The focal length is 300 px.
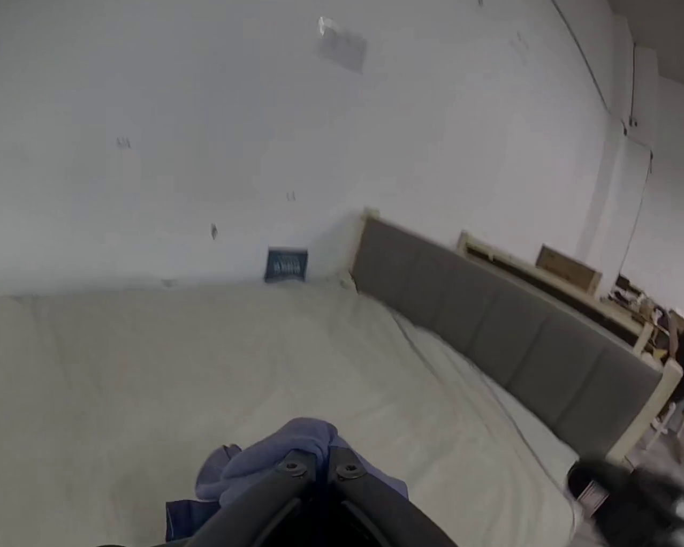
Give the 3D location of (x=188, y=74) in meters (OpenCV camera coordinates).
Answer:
(-0.414, -0.574, 0.669)

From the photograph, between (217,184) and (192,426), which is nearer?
(192,426)

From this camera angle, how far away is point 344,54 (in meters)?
0.861

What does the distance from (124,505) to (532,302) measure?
905 millimetres

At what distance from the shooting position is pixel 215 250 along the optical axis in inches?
35.95

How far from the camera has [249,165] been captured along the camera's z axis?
867 mm

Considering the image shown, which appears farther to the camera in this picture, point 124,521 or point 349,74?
point 349,74

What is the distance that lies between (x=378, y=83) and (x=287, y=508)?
115.6 cm

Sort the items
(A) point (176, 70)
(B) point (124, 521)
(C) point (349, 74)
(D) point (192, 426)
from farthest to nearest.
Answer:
(C) point (349, 74), (A) point (176, 70), (D) point (192, 426), (B) point (124, 521)

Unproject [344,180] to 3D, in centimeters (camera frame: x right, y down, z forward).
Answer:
(1.0, -32.5, 102.8)

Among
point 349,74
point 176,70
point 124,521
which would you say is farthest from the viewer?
point 349,74

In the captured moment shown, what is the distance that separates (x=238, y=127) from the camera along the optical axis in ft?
2.646

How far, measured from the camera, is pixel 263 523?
0.054 m

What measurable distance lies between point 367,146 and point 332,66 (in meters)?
0.305

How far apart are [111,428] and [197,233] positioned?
62.2 cm

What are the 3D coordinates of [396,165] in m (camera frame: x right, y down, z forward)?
(0.204, -0.410, 1.097)

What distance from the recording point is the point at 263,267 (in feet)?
3.325

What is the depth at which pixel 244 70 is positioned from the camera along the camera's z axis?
74.5cm

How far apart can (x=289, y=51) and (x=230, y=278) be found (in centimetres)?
76.5

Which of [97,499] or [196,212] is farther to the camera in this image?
[196,212]

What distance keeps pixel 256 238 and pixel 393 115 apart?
65.5 cm

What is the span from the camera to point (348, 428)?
0.527m

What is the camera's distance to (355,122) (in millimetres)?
964
